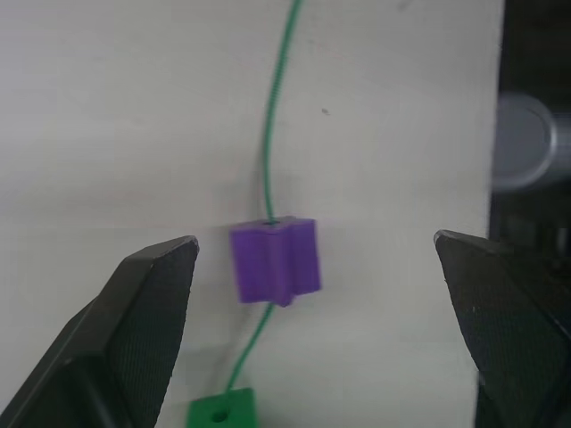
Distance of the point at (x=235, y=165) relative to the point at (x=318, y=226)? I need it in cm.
About 4.3 centimeters, straight-line.

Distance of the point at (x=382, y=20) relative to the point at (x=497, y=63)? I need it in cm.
About 6.1 centimeters, straight-line.

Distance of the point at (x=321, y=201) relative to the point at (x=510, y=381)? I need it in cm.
About 9.3 centimeters, straight-line.

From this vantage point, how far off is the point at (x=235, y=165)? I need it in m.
0.141 meters.

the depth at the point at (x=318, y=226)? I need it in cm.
About 14.9 centimeters from the camera.

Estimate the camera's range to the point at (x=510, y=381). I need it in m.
The point at (x=510, y=381) sits about 0.069 meters away.

